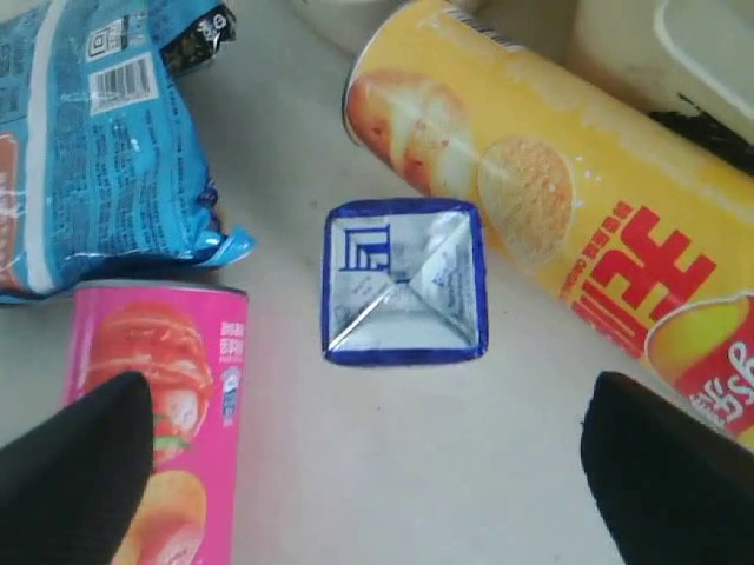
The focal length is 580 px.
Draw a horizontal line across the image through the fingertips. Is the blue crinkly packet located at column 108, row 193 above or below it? Above.
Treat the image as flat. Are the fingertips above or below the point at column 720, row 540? Above.
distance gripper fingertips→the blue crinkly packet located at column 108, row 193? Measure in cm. 16.6 cm.
